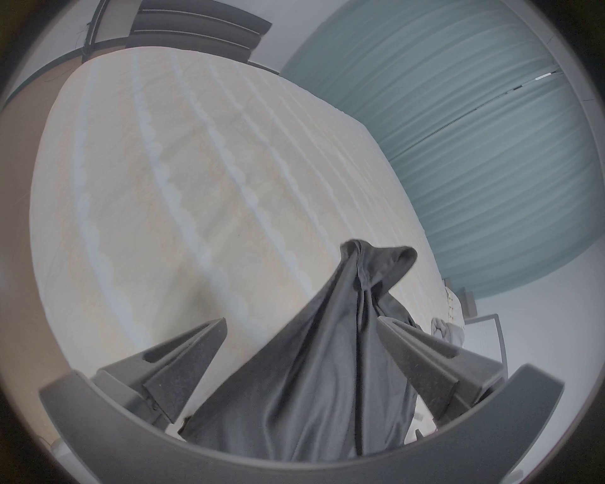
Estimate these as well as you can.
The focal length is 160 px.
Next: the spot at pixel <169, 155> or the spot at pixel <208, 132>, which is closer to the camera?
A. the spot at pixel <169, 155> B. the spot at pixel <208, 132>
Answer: A
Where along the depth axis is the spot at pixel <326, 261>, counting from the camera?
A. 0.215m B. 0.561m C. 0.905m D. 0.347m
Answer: A
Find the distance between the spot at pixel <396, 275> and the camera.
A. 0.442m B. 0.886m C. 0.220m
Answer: C
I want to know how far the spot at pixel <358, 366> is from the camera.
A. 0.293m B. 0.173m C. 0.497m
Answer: B
